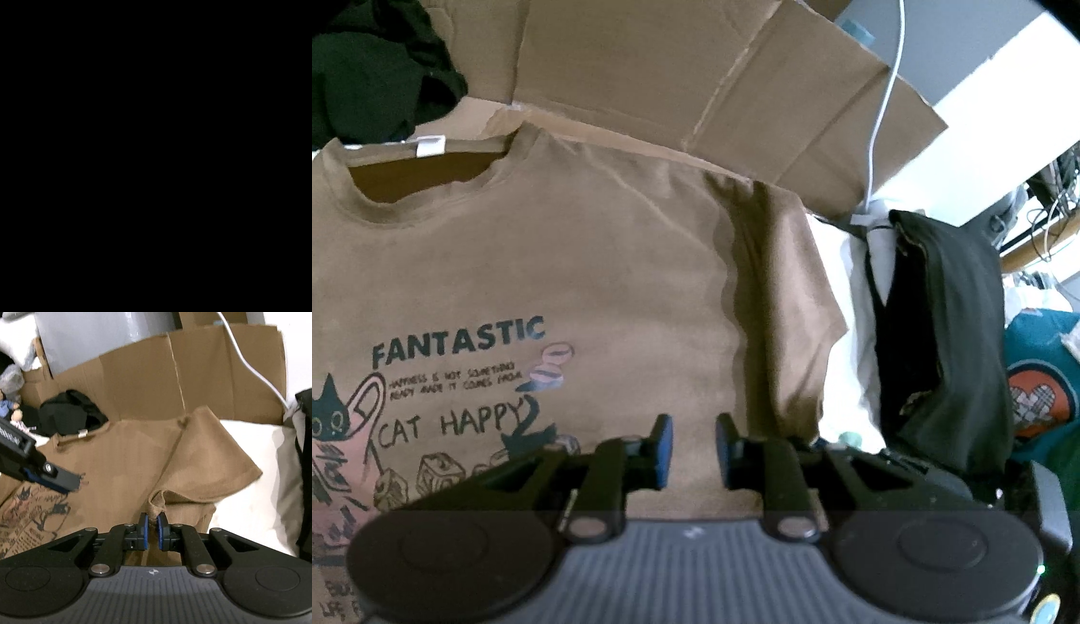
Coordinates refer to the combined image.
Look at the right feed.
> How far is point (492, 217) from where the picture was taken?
207 millimeters
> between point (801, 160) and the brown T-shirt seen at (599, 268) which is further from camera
Point (801, 160)
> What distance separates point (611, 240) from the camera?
247 millimeters
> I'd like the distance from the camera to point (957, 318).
293 millimeters
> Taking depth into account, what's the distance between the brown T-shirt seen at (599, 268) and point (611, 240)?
27 millimeters
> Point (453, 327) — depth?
174 millimeters
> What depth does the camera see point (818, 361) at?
284 millimeters
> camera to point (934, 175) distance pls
357 millimeters
